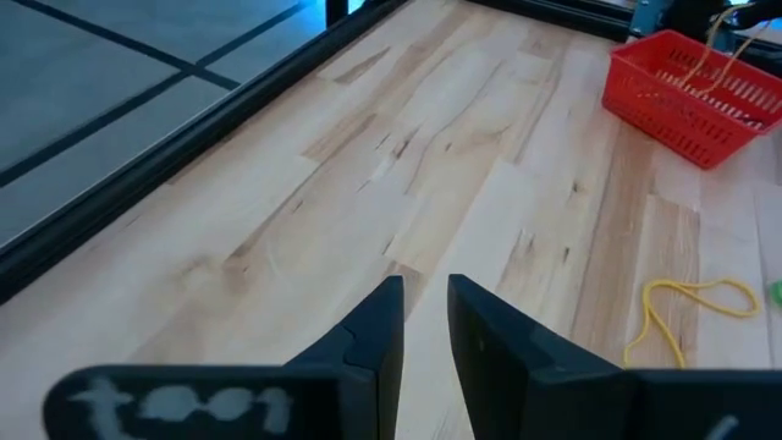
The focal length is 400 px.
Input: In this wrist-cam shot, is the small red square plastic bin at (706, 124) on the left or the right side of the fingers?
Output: Right
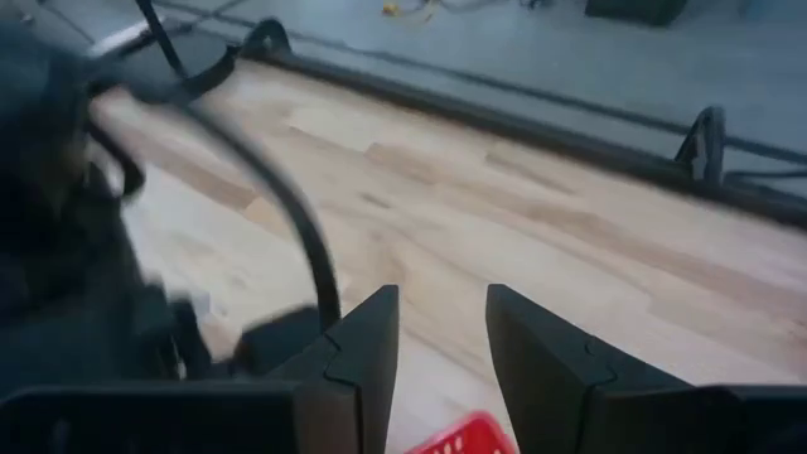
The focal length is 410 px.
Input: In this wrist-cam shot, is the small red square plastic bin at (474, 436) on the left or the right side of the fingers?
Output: Right
